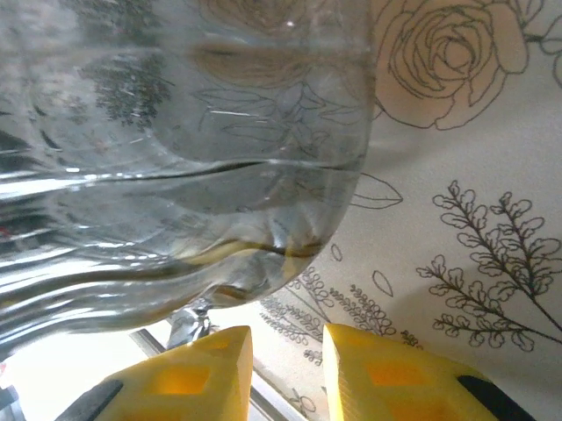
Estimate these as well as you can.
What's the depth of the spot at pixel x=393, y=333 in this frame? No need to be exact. 3 inches
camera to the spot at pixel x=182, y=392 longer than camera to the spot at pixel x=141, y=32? No
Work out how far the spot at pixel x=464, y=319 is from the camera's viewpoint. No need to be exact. 3 inches
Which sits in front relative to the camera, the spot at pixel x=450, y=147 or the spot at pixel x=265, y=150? The spot at pixel x=450, y=147
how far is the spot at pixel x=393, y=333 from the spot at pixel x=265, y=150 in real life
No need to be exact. 2 inches
